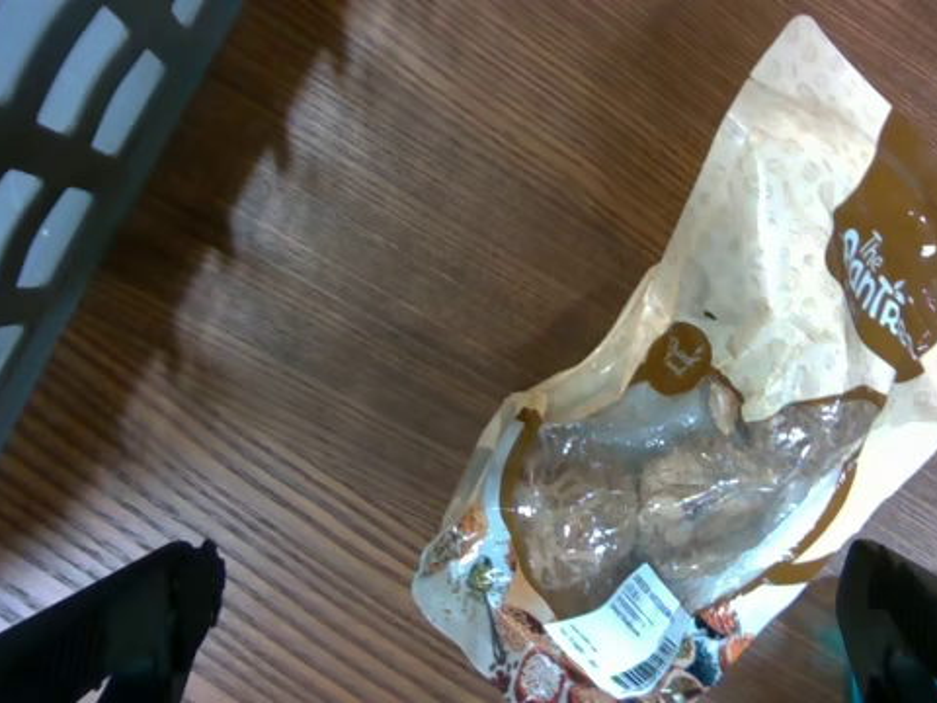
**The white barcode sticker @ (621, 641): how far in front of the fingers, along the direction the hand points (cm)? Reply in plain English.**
The remaining forward travel before the fingers are even with the white barcode sticker @ (621, 641) is 7 cm.

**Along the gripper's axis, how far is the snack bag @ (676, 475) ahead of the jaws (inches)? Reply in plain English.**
The along-axis distance from the fingertips to the snack bag @ (676, 475) works out to 3 in.

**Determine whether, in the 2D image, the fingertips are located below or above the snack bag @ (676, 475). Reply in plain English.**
The fingertips appear below the snack bag @ (676, 475) in the 2D image.

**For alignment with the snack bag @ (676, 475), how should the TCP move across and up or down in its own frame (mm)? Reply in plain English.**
The in-plane displacement from the gripper axis to the snack bag @ (676, 475) amounts to 45 mm to the right and 42 mm down.

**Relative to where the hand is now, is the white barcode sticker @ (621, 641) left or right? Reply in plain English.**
Relative to the gripper, the white barcode sticker @ (621, 641) is on the right.

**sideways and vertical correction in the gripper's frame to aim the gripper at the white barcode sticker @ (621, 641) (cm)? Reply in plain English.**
The in-plane displacement from the gripper axis to the white barcode sticker @ (621, 641) amounts to 3 cm to the right and 9 cm down.

